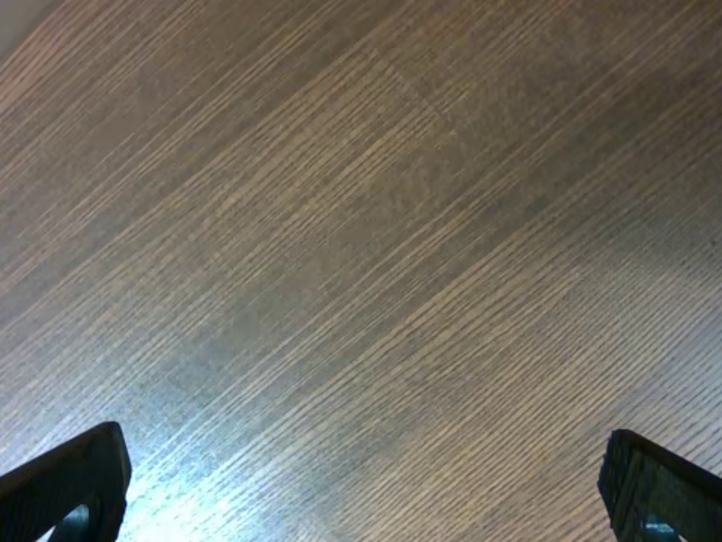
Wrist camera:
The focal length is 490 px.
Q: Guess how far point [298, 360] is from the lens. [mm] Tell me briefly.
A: That's 235 mm.
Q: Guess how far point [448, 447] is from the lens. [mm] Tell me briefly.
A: That's 222 mm.
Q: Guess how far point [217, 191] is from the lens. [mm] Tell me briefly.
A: That's 246 mm.
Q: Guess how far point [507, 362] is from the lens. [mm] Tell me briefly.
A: That's 220 mm.
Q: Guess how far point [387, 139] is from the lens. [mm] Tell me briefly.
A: That's 234 mm.
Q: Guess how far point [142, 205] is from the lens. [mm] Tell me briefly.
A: That's 251 mm.
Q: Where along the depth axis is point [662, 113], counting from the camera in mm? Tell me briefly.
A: Roughly 215 mm from the viewpoint.
